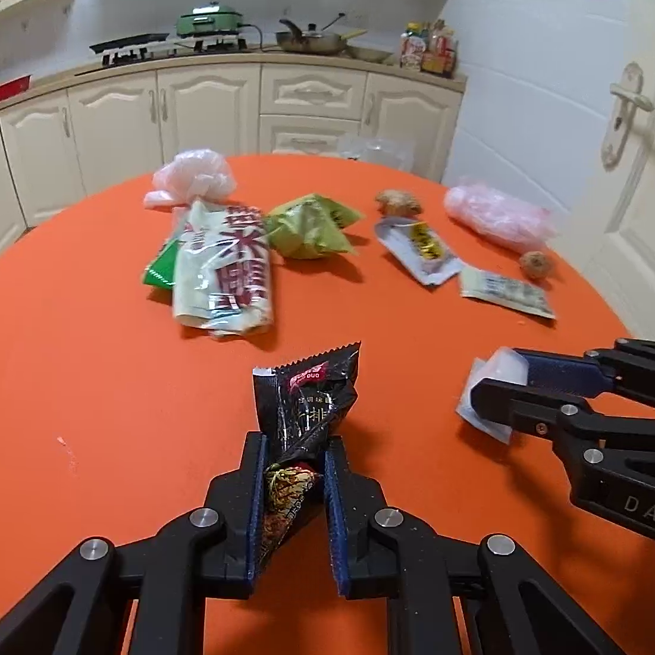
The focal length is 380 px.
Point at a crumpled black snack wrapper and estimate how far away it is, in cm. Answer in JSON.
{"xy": [307, 395], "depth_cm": 12.9}
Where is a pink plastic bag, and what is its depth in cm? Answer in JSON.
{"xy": [495, 216], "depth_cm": 29.7}
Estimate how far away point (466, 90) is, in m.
1.088
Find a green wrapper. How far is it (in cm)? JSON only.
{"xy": [311, 225], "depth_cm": 24.4}
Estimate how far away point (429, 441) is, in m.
0.167
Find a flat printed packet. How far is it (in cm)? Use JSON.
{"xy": [507, 291], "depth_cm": 24.2}
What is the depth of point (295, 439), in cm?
11.9
